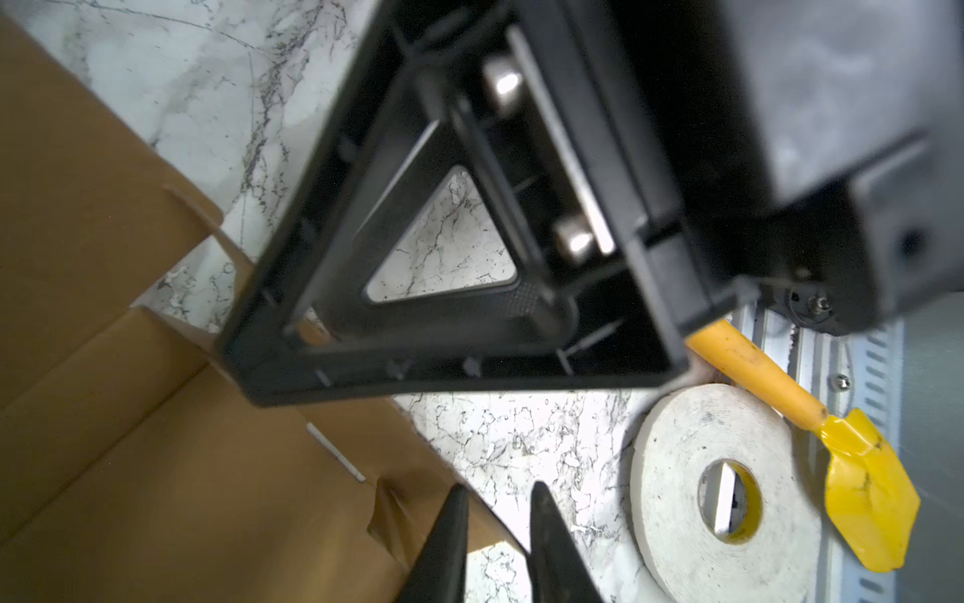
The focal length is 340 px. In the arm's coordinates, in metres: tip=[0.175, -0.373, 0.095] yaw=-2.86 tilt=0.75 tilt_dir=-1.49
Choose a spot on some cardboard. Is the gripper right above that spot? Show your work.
Cardboard: at (172, 493)
Spot straight below the gripper: (460, 459)
Error right in the image ≈ -0.128 m
Error up in the image ≈ -0.009 m
Image right, in the arm's axes = (cos(yaw), sin(yaw)) = (cos(-2.86), sin(-2.86)) = (-0.961, -0.278)
Image up, in the arm's axes = (-sin(yaw), cos(yaw)) = (0.278, -0.961)
Move = error right × image right + error up × image up = -0.128 × (-0.961, -0.278) + (-0.009) × (0.278, -0.961) = (0.121, 0.044) m
New position = tip + move = (0.175, -0.373) + (0.121, 0.044) = (0.296, -0.329) m
Distance to move = √(0.121² + 0.044²) = 0.129 m
Lined up (within 0.02 m)? 0.129 ≥ 0.02, so no
